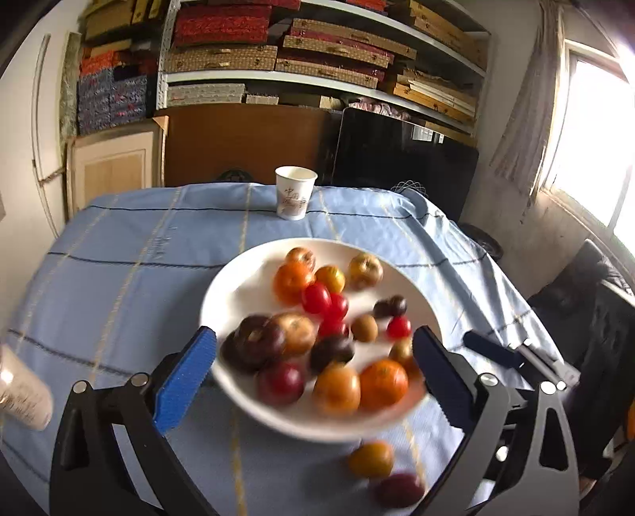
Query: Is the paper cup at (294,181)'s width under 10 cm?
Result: yep
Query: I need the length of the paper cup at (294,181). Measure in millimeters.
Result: close to 101 mm
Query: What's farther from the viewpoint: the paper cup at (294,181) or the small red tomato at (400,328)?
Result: It would be the paper cup.
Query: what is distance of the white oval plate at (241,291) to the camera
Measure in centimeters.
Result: 26.9 cm from the camera.
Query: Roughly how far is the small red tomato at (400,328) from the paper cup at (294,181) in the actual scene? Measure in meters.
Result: They're about 0.279 m apart.
